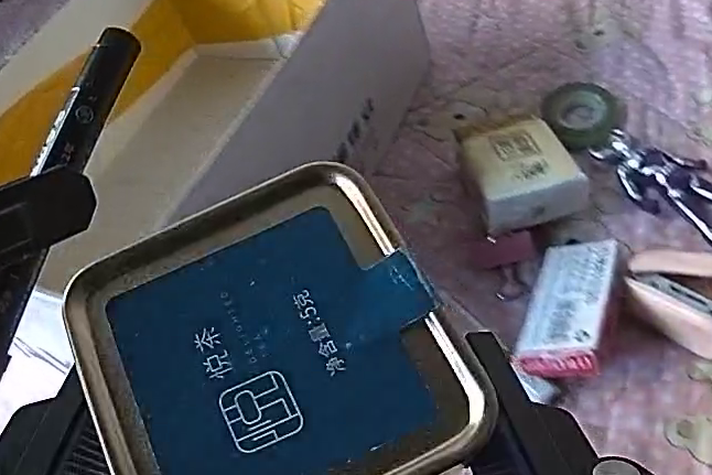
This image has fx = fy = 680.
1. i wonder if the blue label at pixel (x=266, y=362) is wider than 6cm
no
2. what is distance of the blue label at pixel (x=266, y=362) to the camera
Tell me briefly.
Around 8.2cm.
